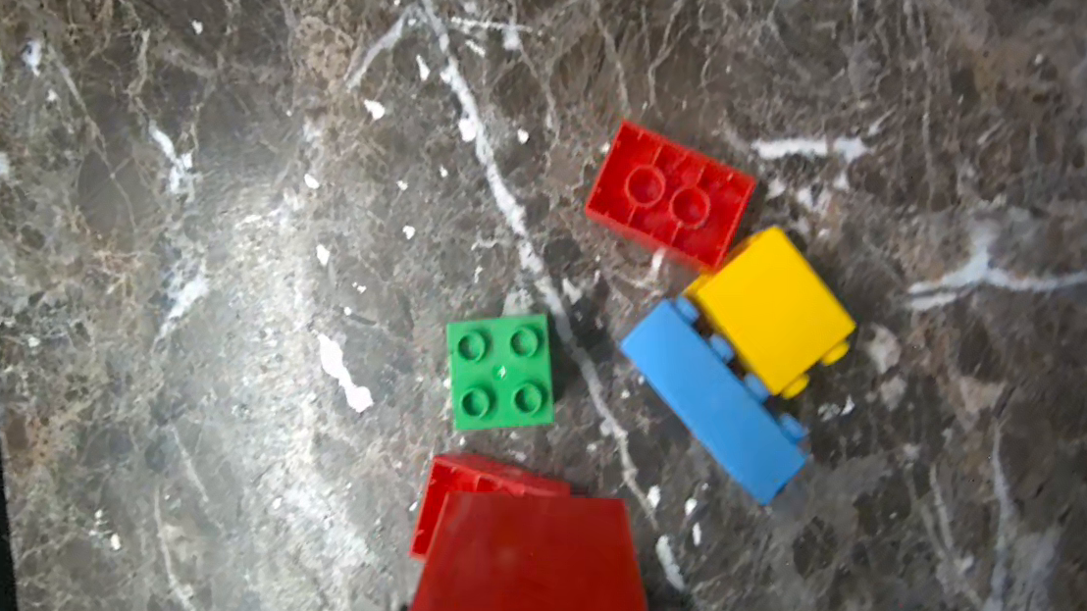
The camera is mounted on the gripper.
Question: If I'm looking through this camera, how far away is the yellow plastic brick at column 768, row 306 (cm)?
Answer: 20.6 cm

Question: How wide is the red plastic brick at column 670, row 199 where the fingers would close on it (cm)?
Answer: 3.2 cm

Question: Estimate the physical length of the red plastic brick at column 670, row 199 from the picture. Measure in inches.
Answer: 1.9 in

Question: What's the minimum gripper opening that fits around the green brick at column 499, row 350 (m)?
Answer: 0.031 m

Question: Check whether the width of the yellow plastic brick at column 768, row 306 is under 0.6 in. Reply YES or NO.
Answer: NO

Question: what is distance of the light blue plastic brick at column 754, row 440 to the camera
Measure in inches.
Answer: 8.0 in

